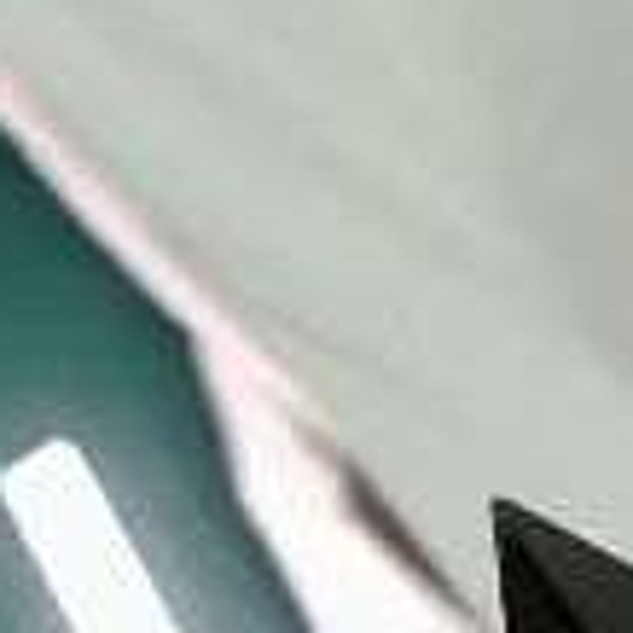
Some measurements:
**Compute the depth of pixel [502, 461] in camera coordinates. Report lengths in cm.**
38.3

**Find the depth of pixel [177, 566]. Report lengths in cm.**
39.4

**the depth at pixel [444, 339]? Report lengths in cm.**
38.6

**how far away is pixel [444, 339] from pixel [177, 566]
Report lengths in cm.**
10.3

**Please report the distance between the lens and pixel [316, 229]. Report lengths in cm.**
39.0

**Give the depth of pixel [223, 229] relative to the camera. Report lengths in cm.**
39.3

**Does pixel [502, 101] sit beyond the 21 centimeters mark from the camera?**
Yep.

